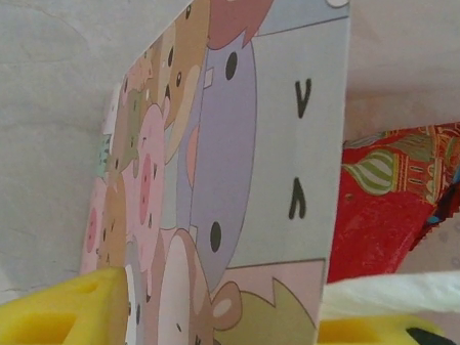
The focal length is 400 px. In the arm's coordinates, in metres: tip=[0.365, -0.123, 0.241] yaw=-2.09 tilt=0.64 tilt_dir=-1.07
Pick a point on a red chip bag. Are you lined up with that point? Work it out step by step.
Red chip bag: pixel (399, 186)
Spot straight below the gripper: (186, 288)
Offset right in the picture ≈ 0.095 m
Offset up in the picture ≈ 0.020 m
Picture right, in the arm's axes = (cos(yaw), sin(yaw)) = (cos(-2.09), sin(-2.09)) = (-0.496, -0.868)
Picture up, in the arm's axes = (-sin(yaw), cos(yaw)) = (0.868, -0.496)
Move = offset right * picture right + offset up * picture up = 0.095 * (-0.496, -0.868) + 0.020 * (0.868, -0.496) = (-0.030, -0.092) m
Target = tip + move = (0.365, -0.123) + (-0.030, -0.092) = (0.335, -0.215) m
Length of the move = sqrt((-0.030)^2 + (-0.092)^2) = 0.097 m
Lined up (within 0.02 m)? 0.097 >= 0.02, so no
